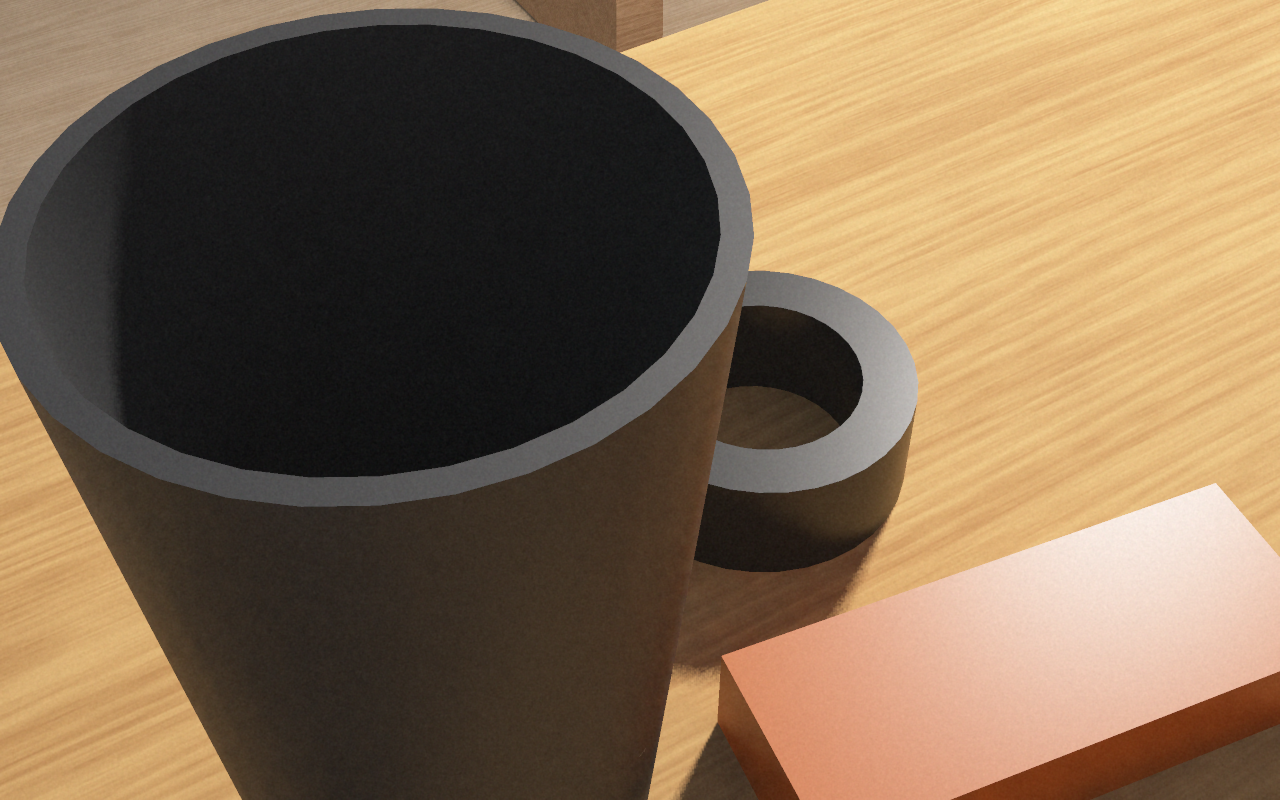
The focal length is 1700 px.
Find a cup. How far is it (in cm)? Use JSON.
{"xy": [382, 335], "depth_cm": 20.1}
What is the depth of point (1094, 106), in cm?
34.9
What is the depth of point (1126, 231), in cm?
32.2
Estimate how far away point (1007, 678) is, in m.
0.23
